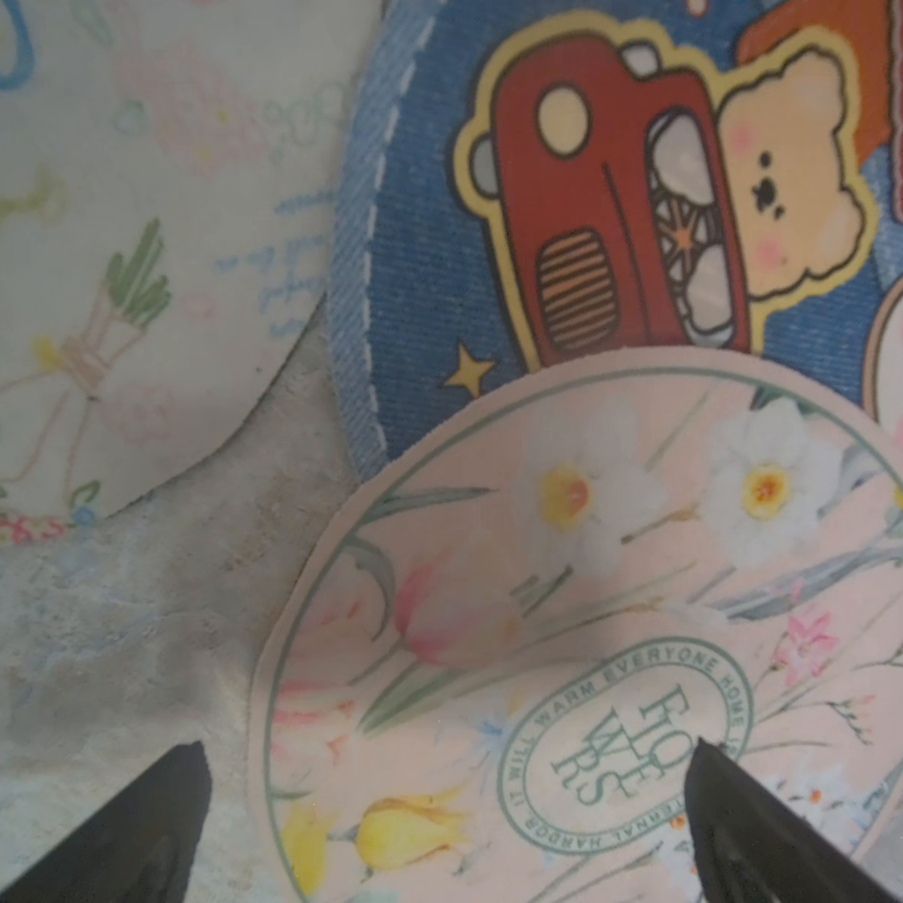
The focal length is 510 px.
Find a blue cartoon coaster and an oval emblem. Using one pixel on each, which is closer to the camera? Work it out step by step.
Blue cartoon coaster: pixel (841, 190), depth ≈ 10.1 cm
Oval emblem: pixel (600, 747), depth ≈ 12.5 cm
Depths: 10.1 < 12.5
Closer: blue cartoon coaster
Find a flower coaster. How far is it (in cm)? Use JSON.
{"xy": [646, 562], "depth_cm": 11.4}
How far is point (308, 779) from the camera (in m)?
0.115
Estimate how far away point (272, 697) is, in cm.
10.9
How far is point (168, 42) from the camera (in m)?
0.079
